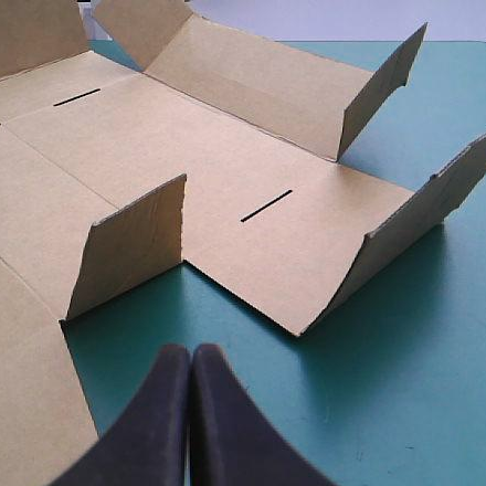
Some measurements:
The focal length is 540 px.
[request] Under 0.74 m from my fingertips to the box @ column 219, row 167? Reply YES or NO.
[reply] YES
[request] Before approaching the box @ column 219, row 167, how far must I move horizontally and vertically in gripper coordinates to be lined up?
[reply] right by 0.030 m; down by 0.039 m
